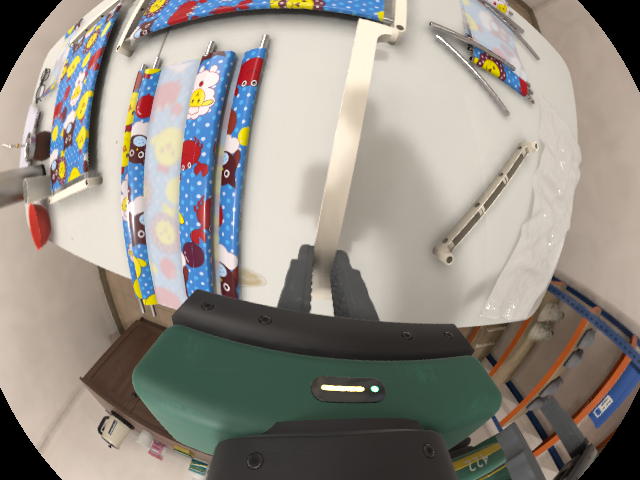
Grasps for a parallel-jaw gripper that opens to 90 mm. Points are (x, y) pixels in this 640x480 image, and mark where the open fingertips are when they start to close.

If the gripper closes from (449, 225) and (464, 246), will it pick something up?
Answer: No

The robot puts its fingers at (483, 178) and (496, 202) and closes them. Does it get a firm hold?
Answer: Yes

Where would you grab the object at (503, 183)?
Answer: [[484, 178], [495, 203]]

